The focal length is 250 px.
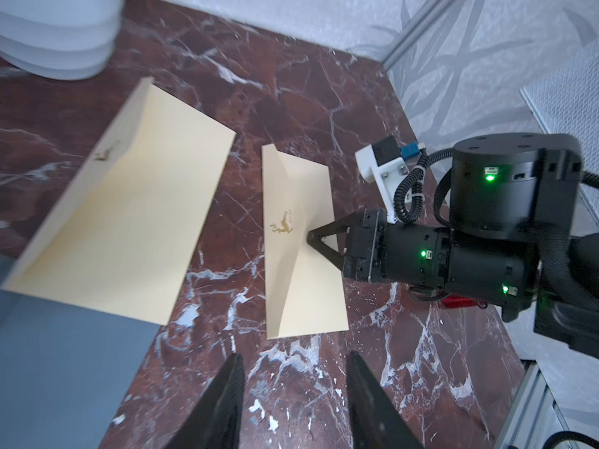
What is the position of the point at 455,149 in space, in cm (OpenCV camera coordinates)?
(11.6, -5.2, 18.8)

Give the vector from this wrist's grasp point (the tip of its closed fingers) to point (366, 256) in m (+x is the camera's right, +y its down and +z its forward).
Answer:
(0.063, -0.022, 0.136)

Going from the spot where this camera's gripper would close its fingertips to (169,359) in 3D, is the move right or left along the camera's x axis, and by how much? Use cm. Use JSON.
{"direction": "left", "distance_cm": 10.8}

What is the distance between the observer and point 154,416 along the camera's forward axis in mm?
194

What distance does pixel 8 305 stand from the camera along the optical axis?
6.70 inches

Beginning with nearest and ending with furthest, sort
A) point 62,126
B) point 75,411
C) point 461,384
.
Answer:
point 75,411 < point 62,126 < point 461,384

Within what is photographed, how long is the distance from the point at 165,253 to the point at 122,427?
125mm

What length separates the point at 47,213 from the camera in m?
0.198

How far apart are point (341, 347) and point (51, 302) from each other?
0.903ft

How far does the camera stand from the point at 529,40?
466 millimetres

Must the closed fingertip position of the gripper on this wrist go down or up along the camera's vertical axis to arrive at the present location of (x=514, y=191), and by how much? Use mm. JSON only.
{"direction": "up", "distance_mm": 71}

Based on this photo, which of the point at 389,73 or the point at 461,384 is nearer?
the point at 461,384

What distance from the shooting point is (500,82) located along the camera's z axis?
1.669 feet

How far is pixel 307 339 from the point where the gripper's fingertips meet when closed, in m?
0.201

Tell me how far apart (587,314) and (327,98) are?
1.369 feet

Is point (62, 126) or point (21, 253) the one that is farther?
point (62, 126)

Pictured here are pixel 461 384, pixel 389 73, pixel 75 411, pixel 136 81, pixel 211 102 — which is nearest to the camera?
pixel 75 411

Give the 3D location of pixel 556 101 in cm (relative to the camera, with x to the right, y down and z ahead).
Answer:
(42.8, -19.2, 42.4)

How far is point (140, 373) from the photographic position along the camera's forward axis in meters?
0.198

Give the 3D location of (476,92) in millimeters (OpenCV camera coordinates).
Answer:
(377, -263, 540)

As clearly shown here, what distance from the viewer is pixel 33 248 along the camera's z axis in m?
0.185

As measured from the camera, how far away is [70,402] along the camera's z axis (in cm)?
17.2

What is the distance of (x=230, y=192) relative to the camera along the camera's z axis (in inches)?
11.41

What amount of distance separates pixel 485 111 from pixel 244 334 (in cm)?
62.1

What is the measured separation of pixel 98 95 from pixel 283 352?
1.004 ft

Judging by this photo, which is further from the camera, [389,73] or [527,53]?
[389,73]

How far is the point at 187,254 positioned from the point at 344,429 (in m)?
0.240
